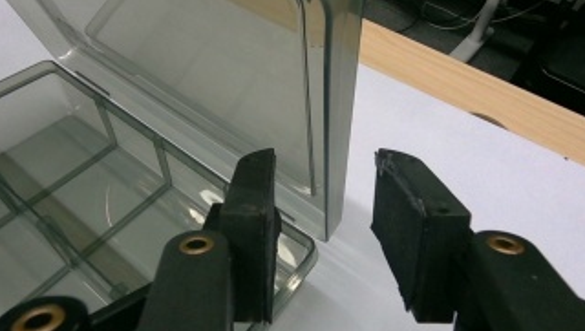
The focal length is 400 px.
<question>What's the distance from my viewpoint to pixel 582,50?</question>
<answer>0.777 metres</answer>
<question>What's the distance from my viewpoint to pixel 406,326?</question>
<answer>0.192 metres</answer>
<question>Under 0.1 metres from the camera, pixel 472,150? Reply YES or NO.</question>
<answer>NO</answer>
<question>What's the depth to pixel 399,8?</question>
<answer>1.633 metres</answer>
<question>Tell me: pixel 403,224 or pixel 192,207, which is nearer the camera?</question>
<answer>pixel 403,224</answer>
